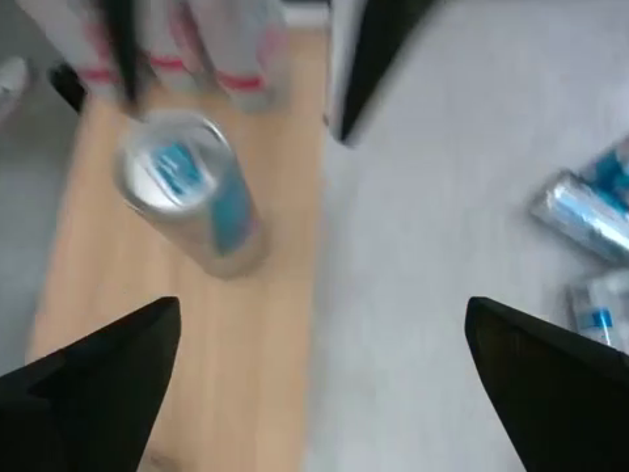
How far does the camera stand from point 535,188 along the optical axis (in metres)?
0.475

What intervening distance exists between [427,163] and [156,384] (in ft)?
1.447

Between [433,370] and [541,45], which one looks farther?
[541,45]

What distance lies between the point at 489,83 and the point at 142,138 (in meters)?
0.454

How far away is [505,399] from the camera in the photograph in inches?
3.66

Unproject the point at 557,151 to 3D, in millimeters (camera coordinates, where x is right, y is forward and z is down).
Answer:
(266, 488, -93)

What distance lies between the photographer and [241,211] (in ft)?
0.711

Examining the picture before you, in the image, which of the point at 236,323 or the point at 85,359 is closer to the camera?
the point at 85,359

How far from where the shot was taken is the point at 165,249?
301 mm

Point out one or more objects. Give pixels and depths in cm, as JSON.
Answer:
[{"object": "blue can", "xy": [190, 192], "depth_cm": 17.9}]

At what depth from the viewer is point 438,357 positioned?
0.422 metres

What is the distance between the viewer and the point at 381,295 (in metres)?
0.440

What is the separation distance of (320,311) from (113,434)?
370 millimetres

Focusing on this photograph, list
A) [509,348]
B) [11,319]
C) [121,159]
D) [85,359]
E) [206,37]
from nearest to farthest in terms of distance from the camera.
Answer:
[85,359]
[509,348]
[121,159]
[206,37]
[11,319]

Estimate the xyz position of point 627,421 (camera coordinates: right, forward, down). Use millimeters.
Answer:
(46, 66, 27)

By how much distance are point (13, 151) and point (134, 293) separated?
152.1cm

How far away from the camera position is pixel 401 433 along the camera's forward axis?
40.2 centimetres

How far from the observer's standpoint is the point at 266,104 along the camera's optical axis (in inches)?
12.77
